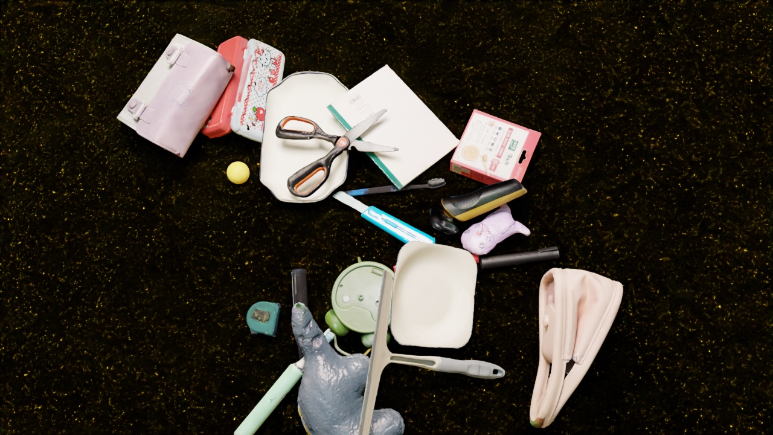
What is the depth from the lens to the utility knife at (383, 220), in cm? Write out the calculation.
Edges: (335, 193), (431, 243)
True size parallel to the image plane ≈ 19.0 cm
Size in pixels = √((431 − 335)² + (243 − 193)²) = 108 px
Focal length ≈ 550 px
Distance = focal length × true size ÷ size in pixels = 550 × 19.0 ÷ 108 = 96.8 cm
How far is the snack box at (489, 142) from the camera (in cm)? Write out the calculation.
Edges: (460, 138), (529, 163)
True size parallel to the image plane ≈ 13.0 cm
Size in pixels = √((529 − 460)² + (163 − 138)²) = 73 px
Distance = focal length × true size ÷ size in pixels = 550 × 13.0 ÷ 73 = 97.9 cm
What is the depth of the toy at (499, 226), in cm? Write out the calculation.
Edges: (463, 248), (520, 222)
True size parallel to the image plane ≈ 10.6 cm
Size in pixels = √((520 − 463)² + (248 − 222)²) = 63 px
Distance = focal length × true size ÷ size in pixels = 550 × 10.6 ÷ 63 = 92.5 cm
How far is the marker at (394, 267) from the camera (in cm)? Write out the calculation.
Edges: (393, 266), (478, 258)
True size parallel to the image plane ≈ 14.7 cm
Size in pixels = √((478 − 393)² + (266 − 258)²) = 85 px
Distance = focal length × true size ÷ size in pixels = 550 × 14.7 ÷ 85 = 95.1 cm
